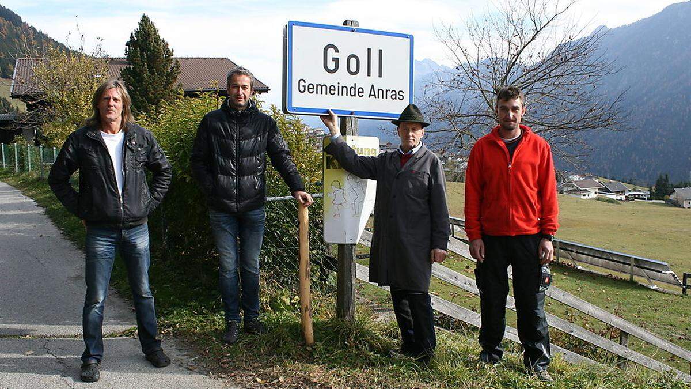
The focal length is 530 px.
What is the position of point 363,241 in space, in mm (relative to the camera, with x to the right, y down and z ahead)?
(177, 470, 5336)

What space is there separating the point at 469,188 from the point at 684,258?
88.1ft

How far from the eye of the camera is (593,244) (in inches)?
1102

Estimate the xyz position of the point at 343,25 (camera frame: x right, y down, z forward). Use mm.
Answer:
(-15, -1282, 4023)

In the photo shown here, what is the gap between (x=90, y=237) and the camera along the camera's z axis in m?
3.53

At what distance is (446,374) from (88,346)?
94.9 inches

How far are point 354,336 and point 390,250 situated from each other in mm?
790

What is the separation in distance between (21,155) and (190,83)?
17.2 metres

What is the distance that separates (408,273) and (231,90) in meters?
1.88

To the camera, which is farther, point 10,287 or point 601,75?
point 601,75

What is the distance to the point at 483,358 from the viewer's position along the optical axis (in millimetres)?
3855

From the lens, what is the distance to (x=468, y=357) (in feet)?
13.0

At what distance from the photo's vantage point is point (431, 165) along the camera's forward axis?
3.78m

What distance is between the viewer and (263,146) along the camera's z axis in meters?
4.09

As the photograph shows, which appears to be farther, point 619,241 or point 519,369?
point 619,241

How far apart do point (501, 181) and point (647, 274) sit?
16.8 metres

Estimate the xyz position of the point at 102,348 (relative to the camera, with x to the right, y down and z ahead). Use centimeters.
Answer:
(-168, 106, 365)

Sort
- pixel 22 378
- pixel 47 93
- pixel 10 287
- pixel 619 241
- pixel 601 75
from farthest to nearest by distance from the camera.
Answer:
pixel 619 241
pixel 47 93
pixel 601 75
pixel 10 287
pixel 22 378

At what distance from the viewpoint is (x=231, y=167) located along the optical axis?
395 cm

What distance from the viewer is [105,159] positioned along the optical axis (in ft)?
11.4

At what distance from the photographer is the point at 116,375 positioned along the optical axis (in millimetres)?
3562

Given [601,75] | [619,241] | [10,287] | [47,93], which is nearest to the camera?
[10,287]
